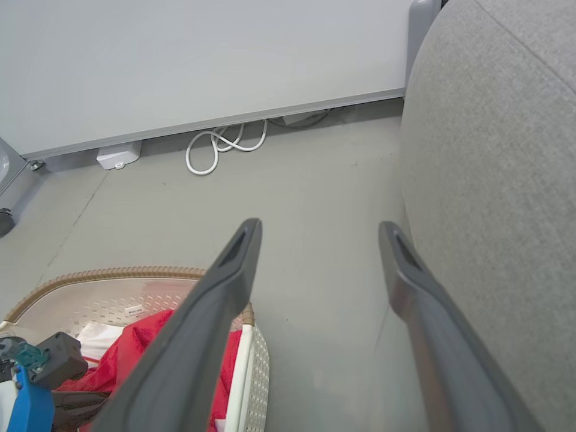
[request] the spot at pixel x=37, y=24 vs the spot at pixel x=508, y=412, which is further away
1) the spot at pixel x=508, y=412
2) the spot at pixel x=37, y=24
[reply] 2)
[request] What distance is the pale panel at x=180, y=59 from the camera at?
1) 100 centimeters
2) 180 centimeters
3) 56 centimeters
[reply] 3)
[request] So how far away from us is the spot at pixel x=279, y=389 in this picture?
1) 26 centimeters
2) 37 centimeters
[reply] 2)
